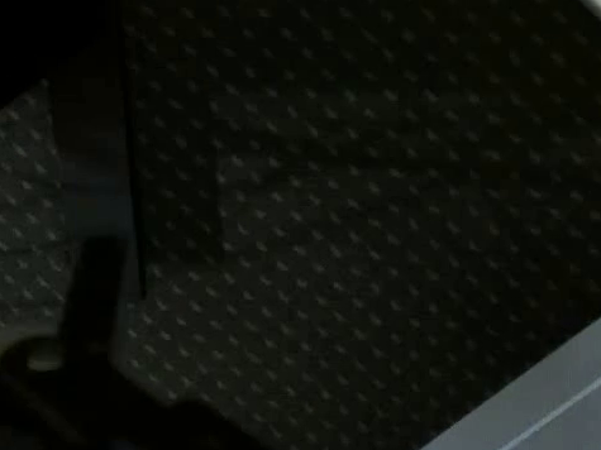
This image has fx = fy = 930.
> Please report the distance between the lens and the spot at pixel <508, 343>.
Approx. 40.8 inches.
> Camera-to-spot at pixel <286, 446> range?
Approx. 43.3 inches.
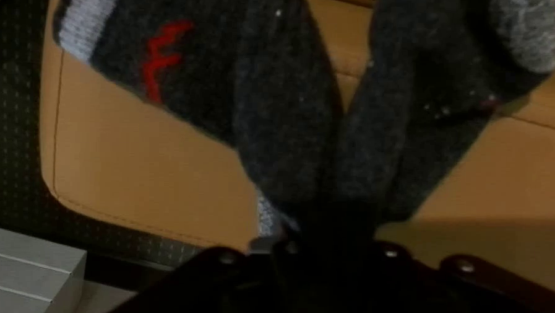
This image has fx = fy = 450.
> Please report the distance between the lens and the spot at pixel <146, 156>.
Approx. 7.7 inches.
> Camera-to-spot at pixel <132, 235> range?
Approx. 42.6 inches.
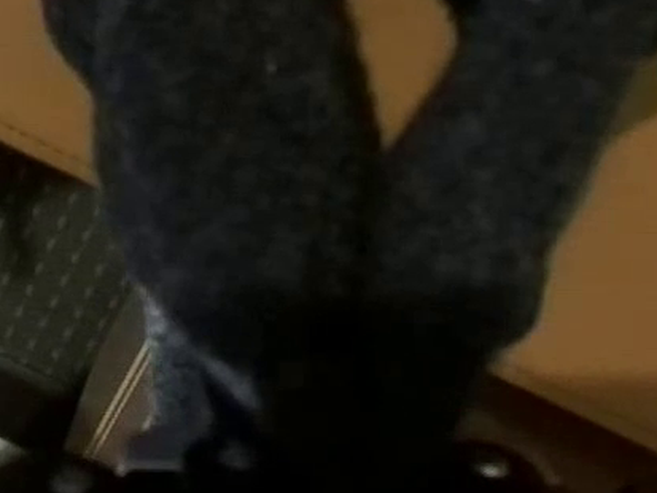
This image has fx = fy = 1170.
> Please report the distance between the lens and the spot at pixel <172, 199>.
Approx. 5.3 inches.
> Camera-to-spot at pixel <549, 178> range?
Approx. 5.5 inches.
